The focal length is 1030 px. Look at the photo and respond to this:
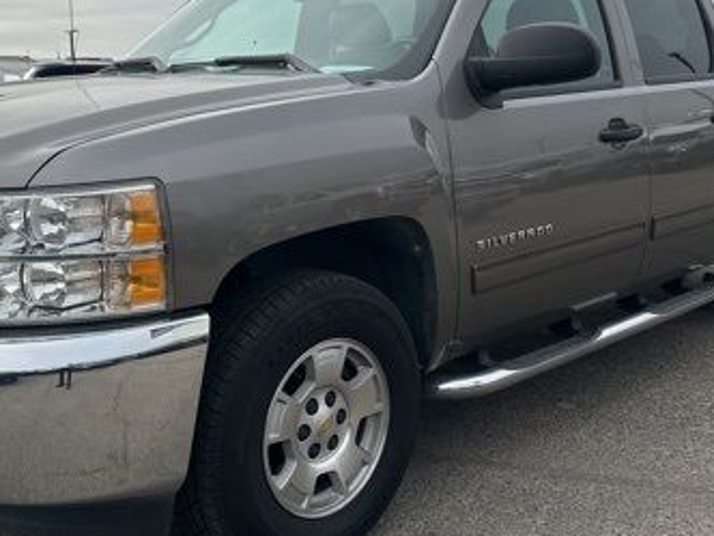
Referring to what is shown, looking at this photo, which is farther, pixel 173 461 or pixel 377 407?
pixel 377 407

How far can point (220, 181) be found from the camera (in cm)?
258

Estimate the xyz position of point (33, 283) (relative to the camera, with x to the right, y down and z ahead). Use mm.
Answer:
(-756, 35, 2379)

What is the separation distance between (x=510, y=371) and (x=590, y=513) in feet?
1.70

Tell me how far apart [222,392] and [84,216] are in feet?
1.89

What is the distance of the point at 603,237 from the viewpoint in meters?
3.93

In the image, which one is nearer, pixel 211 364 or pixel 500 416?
pixel 211 364

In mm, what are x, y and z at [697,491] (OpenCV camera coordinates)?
(1146, 750, 3530)

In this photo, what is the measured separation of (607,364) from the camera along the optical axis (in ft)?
16.2

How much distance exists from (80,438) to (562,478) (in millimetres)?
1879

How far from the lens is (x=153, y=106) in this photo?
2745 millimetres

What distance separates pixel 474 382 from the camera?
3.39 meters

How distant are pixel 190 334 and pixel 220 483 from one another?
16.7 inches

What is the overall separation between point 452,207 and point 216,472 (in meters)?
1.14

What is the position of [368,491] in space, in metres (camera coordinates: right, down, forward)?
(0.03, 0.66, 3.09)

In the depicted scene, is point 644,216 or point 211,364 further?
point 644,216

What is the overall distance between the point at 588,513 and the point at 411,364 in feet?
2.63

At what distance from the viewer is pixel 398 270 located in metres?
3.29

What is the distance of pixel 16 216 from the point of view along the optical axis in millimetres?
2359

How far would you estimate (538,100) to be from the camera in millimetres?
3620

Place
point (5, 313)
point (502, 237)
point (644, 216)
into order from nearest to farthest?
point (5, 313) < point (502, 237) < point (644, 216)

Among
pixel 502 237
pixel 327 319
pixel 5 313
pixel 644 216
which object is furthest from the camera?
pixel 644 216

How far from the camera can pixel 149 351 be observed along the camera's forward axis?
2.41 m
